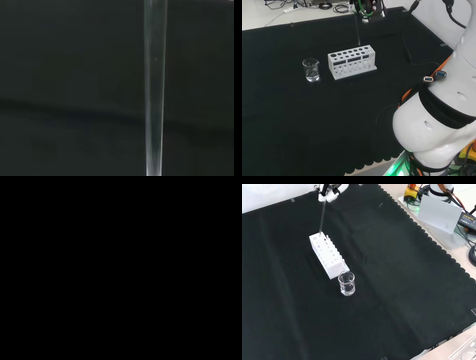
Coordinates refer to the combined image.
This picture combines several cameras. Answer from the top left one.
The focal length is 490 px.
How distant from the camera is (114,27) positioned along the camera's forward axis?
0.718m

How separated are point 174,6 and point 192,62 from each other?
0.155m

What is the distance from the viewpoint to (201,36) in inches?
28.98

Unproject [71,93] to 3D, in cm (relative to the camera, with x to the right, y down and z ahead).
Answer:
(-5.4, 0.6, 58.2)

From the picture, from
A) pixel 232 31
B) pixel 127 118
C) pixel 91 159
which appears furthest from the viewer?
pixel 232 31

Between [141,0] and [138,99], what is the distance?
10.03 inches

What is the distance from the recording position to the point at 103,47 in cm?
67.0

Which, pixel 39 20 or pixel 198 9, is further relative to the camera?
pixel 198 9

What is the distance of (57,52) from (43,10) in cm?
11.0

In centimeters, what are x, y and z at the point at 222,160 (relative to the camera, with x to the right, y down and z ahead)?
(10.9, 7.5, 53.4)

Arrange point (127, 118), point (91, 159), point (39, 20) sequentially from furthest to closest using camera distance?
point (39, 20) > point (127, 118) > point (91, 159)

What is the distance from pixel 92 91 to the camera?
0.591 m

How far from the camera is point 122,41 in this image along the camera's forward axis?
0.690 meters

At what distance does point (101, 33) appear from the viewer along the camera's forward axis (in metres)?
0.698

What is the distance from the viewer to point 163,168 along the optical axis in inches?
20.08

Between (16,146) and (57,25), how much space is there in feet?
0.809

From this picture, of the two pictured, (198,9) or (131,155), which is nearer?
(131,155)

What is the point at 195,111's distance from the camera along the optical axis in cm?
59.2

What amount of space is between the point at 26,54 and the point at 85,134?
6.24 inches

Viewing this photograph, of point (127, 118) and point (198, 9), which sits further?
point (198, 9)

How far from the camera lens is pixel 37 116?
0.539 m

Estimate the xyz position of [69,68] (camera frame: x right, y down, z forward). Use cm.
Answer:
(-6.0, -2.4, 61.9)

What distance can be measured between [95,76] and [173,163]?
157 mm
